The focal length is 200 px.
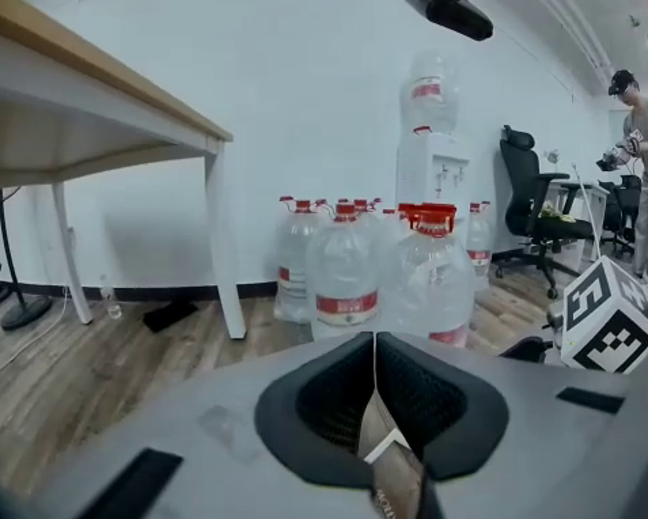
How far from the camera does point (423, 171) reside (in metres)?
0.782

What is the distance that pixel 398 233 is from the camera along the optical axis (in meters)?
0.603

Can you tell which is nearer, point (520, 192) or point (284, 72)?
point (284, 72)

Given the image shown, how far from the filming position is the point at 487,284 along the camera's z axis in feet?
3.238

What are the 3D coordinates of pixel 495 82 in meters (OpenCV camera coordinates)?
(1.216, -1.322, 0.838)

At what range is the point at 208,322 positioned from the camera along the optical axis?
904mm

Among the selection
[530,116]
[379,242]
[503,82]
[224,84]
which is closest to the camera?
[379,242]

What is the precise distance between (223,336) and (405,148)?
1.194 m

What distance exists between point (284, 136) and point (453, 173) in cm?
82.2

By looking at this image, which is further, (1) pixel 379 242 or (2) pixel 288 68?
(2) pixel 288 68

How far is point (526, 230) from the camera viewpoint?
33.67 inches

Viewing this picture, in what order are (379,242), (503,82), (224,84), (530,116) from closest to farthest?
(379,242) → (224,84) → (503,82) → (530,116)

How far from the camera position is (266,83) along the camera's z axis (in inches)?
30.51

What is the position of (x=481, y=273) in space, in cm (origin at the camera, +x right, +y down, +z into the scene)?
(89.5, 10.8, 96.9)

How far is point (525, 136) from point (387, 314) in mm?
1790

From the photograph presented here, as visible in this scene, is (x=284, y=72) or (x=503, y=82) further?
(x=503, y=82)

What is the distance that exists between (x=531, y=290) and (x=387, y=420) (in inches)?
46.30

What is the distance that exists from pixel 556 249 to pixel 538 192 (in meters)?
0.446

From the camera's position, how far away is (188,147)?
17.40 inches

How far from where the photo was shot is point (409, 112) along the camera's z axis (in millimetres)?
821

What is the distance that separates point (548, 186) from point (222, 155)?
157.6cm

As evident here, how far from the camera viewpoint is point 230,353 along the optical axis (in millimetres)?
726

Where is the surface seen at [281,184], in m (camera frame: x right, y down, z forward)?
(-0.211, -0.355, 0.954)
